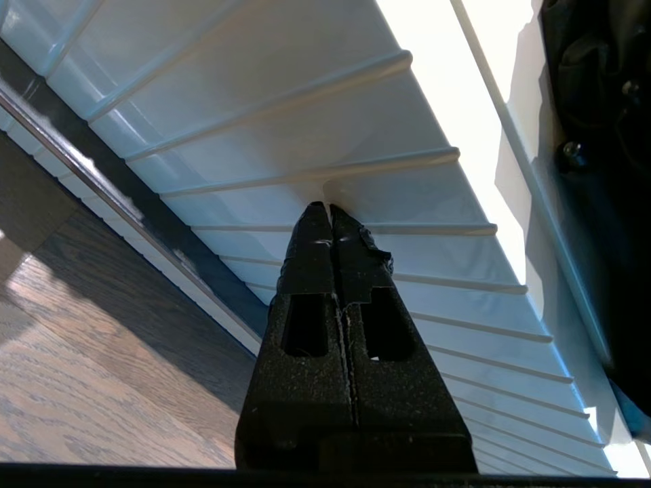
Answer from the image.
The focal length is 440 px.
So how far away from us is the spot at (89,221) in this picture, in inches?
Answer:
about 16.1 in
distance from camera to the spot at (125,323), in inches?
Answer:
about 17.1 in
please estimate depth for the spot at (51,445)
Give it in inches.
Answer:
about 15.4 in
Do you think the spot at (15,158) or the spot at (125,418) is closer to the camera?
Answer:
the spot at (15,158)
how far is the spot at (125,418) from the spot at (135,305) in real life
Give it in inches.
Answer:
about 4.7 in
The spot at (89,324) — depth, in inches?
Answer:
about 16.2 in
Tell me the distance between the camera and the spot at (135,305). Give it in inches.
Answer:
about 17.4 in
